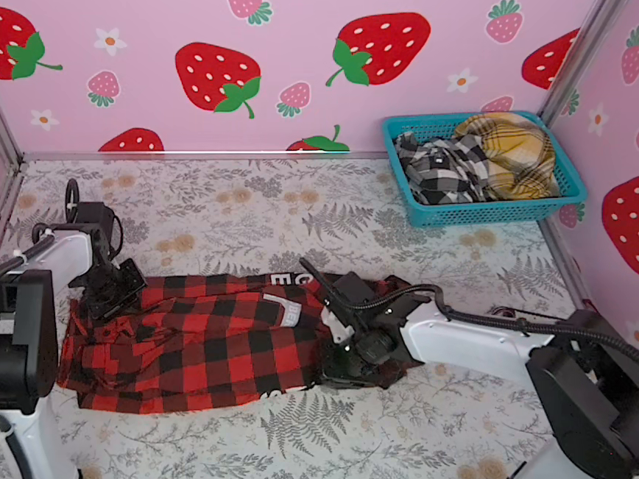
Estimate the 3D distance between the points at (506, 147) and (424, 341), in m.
0.640
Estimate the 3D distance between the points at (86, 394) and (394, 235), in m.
0.657
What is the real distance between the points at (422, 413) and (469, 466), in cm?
9.7
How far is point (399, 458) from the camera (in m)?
0.827
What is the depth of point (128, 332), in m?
0.926
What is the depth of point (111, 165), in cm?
122.2
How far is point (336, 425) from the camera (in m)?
0.859
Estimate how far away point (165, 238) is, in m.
1.096
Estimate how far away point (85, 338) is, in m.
0.942
